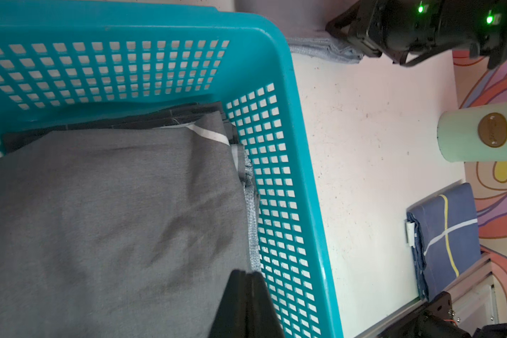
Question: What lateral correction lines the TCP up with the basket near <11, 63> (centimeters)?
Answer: Left by 15.0 centimeters.

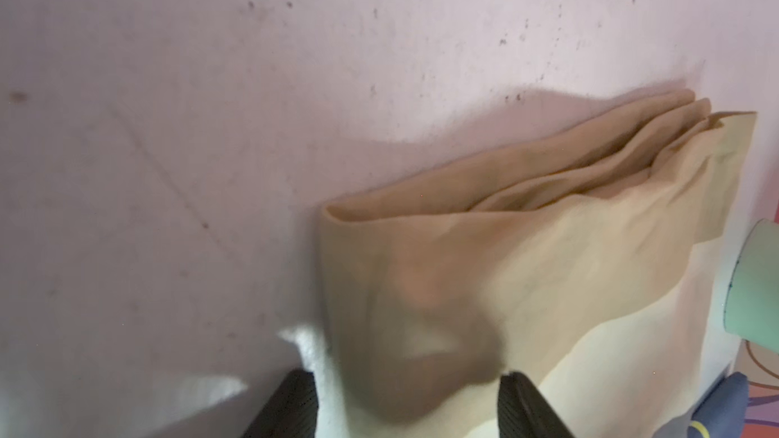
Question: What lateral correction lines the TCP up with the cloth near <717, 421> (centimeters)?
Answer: Right by 28.2 centimeters.

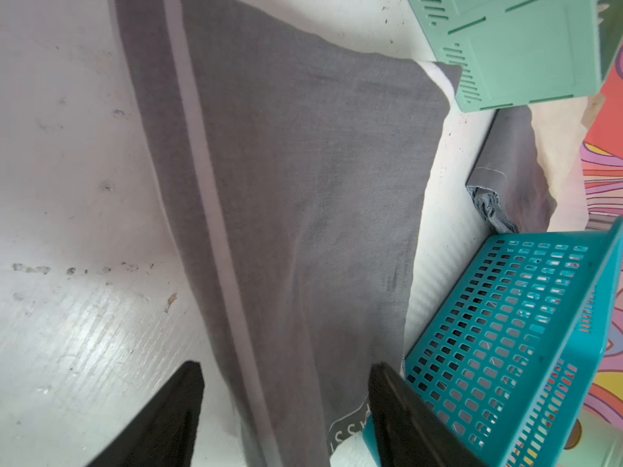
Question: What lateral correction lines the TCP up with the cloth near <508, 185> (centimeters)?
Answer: Right by 23.9 centimeters.

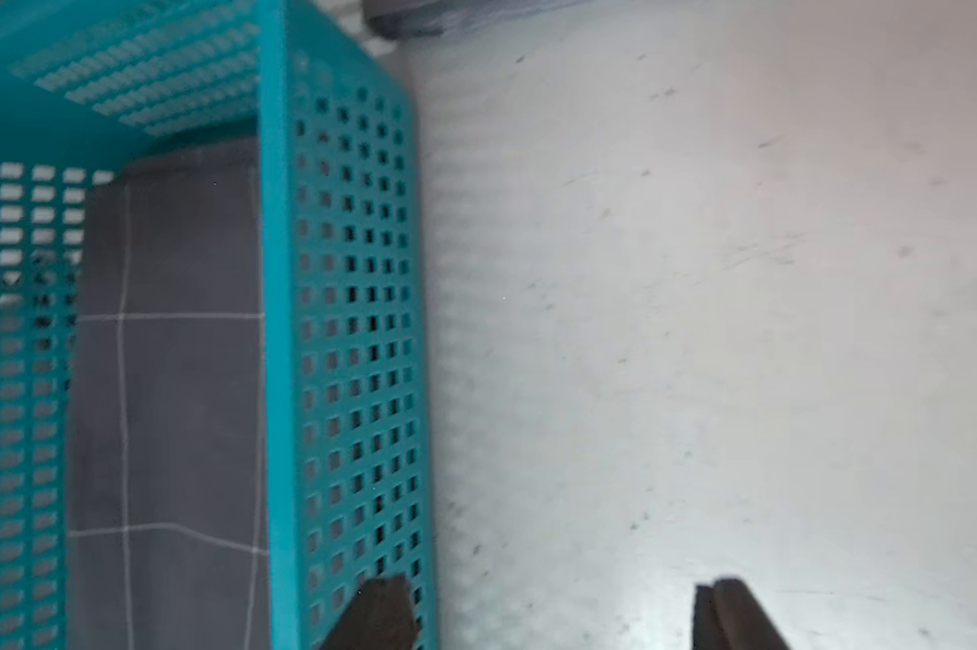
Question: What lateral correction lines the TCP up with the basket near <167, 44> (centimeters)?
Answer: Left by 18.6 centimeters.

